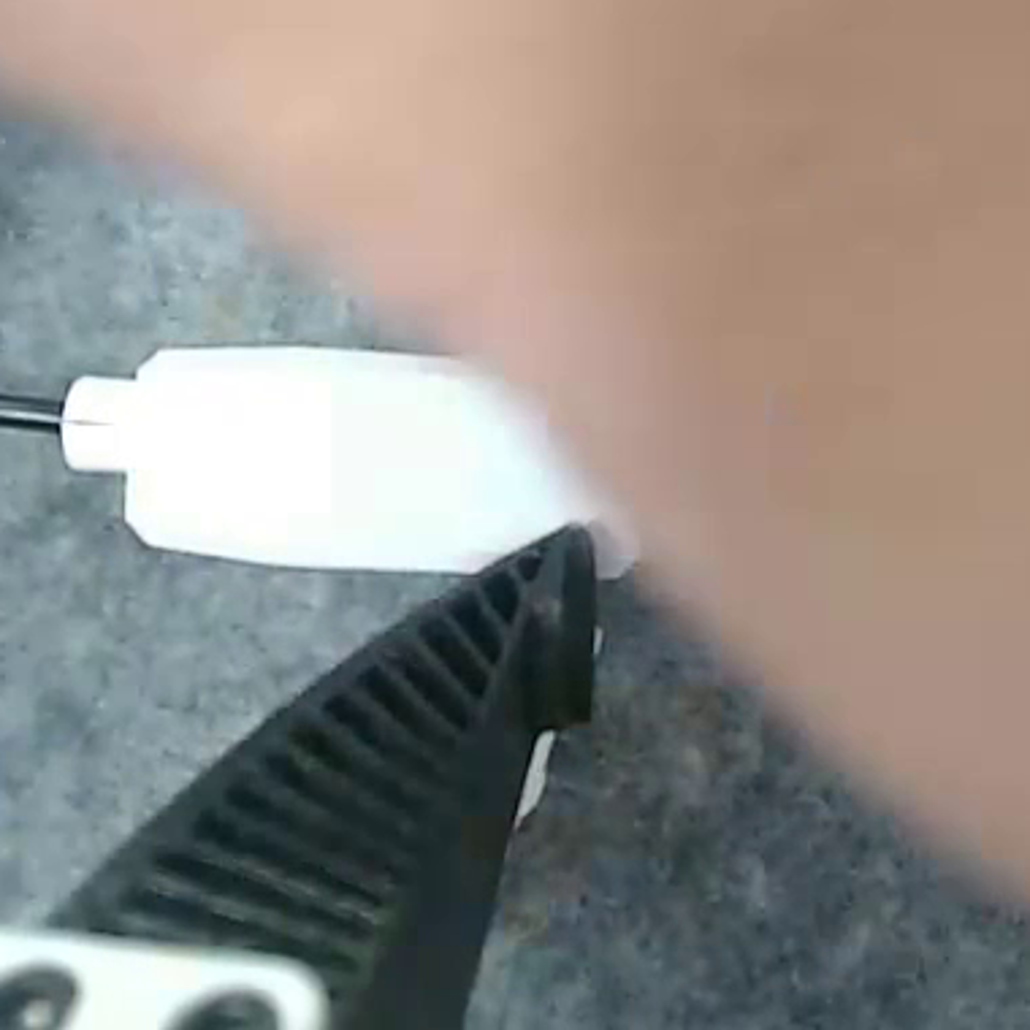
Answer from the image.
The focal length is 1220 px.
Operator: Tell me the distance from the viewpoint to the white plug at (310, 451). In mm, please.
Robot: 137 mm
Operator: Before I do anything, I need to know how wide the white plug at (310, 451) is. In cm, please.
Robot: 2.5 cm
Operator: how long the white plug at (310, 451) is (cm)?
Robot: 5.6 cm
